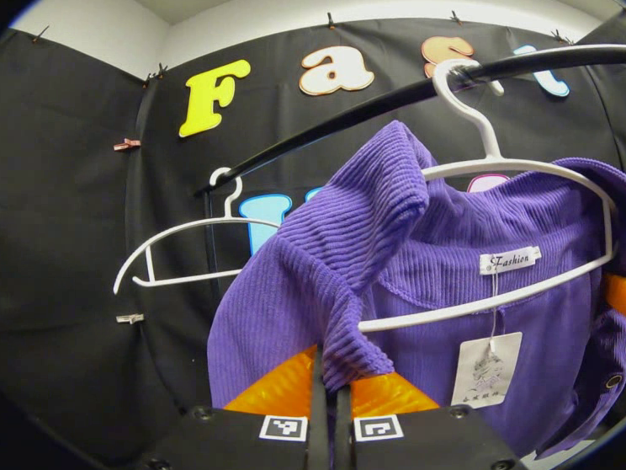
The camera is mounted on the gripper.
Q1. Which one is closer to the lens, the purple sweater at (466,293) or pixel (125,217), in this image?
A1. the purple sweater at (466,293)

Q2. Which one is closer to the lens, pixel (271,41) or pixel (236,409), in this image?
A2. pixel (236,409)

Q3. Which one is closer to the lens, pixel (391,280) or pixel (279,109), in this image?
A3. pixel (391,280)

Q4. Which one is closer to the lens, pixel (251,332) or pixel (246,168), in this image?
A4. pixel (251,332)

Q5. How much is the distance from the purple sweater at (466,293) to pixel (125,217)?
A5. 1.059 m

Q6. Based on this photo, what's the distance between pixel (251,332) and pixel (246,168)?
A6. 0.284 m

